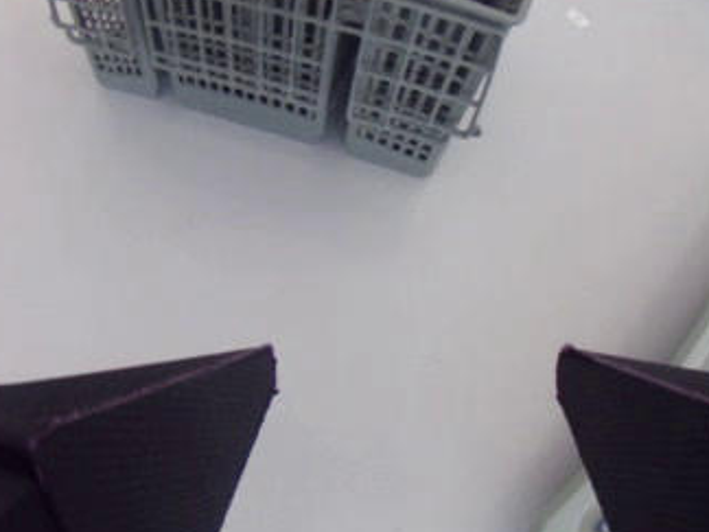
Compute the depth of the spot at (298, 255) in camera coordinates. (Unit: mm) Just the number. 238
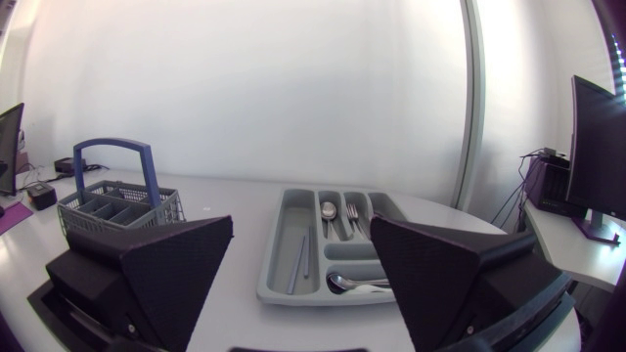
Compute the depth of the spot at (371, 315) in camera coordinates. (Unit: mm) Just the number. 243
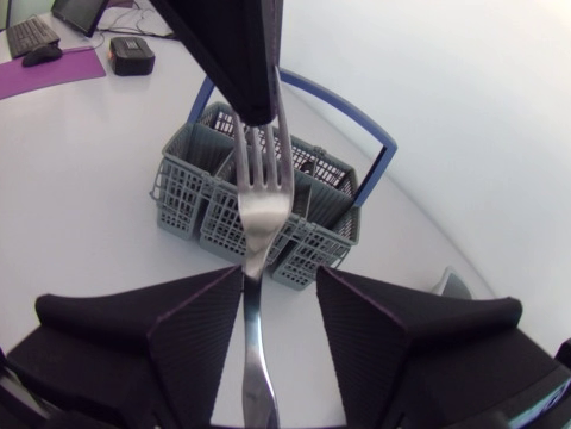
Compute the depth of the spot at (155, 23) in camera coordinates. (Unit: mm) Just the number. 852
